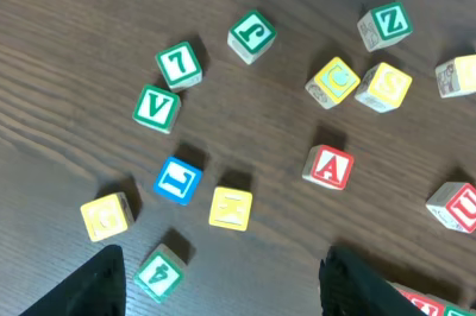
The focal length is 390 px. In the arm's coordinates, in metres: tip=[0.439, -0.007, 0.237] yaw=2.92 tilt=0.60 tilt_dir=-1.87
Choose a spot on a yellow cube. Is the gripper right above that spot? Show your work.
Yellow cube: at (232, 201)
Where the gripper would land: (202, 208)
Error right in the picture ≈ 0.024 m
Error up in the picture ≈ 0.007 m
Picture right, in the arm's axes = (cos(yaw), sin(yaw)) = (cos(2.92), sin(2.92)) = (-0.976, 0.220)
Picture up, in the arm's axes = (-sin(yaw), cos(yaw)) = (-0.220, -0.976)
Move = error right × picture right + error up × picture up = 0.024 × (-0.976, 0.220) + 0.007 × (-0.220, -0.976) = (-0.025, -0.002) m
Target = tip + move = (0.439, -0.007) + (-0.025, -0.002) = (0.414, -0.009) m
Length of the move = √((-0.025)² + (-0.002)²) = 0.025 m
Lined up (within 0.02 m)? 0.025 ≥ 0.02, so no
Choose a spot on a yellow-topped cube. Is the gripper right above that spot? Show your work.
Yellow-topped cube: at (386, 84)
Where the gripper would land: (202, 208)
Error right in the picture ≈ 0.151 m
Error up in the picture ≈ 0.105 m
Picture right, in the arm's axes = (cos(yaw), sin(yaw)) = (cos(2.92), sin(2.92)) = (-0.976, 0.220)
Picture up, in the arm's axes = (-sin(yaw), cos(yaw)) = (-0.220, -0.976)
Move = error right × picture right + error up × picture up = 0.151 × (-0.976, 0.220) + 0.105 × (-0.220, -0.976) = (-0.170, -0.069) m
Target = tip + move = (0.439, -0.007) + (-0.170, -0.069) = (0.269, -0.076) m
Length of the move = √((-0.170)² + (-0.069)²) = 0.183 m
Lined up (within 0.02 m)? 0.183 ≥ 0.02, so no
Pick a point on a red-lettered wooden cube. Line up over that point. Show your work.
Red-lettered wooden cube: at (459, 207)
Where the gripper would land: (202, 208)
Error right in the picture ≈ 0.209 m
Error up in the picture ≈ 0.004 m
Picture right, in the arm's axes = (cos(yaw), sin(yaw)) = (cos(2.92), sin(2.92)) = (-0.976, 0.220)
Picture up, in the arm's axes = (-sin(yaw), cos(yaw)) = (-0.220, -0.976)
Move = error right × picture right + error up × picture up = 0.209 × (-0.976, 0.220) + 0.004 × (-0.220, -0.976) = (-0.205, 0.042) m
Target = tip + move = (0.439, -0.007) + (-0.205, 0.042) = (0.234, 0.035) m
Length of the move = √((-0.205)² + 0.042²) = 0.209 m
Lined up before the move (within 0.02 m)? 0.209 ≥ 0.02, so no
